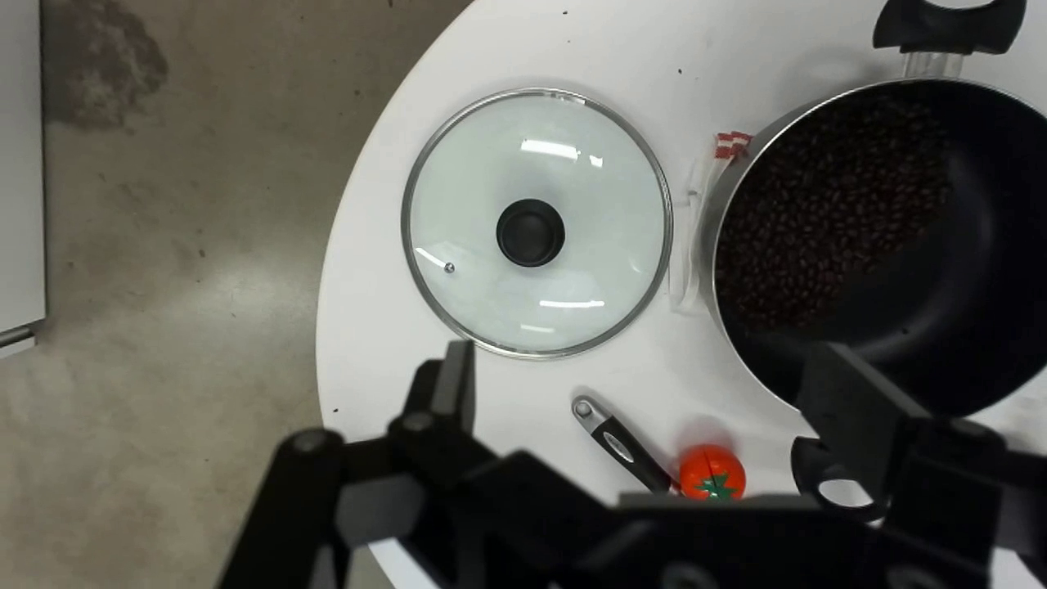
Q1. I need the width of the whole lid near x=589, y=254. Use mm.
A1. 250 millimeters or so.

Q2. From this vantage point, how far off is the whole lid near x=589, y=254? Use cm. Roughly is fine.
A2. Around 55 centimeters.

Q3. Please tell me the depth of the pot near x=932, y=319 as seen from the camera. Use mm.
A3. 489 millimeters or so.

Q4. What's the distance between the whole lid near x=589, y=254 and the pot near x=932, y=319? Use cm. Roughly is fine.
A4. Straight line: 29 centimeters.

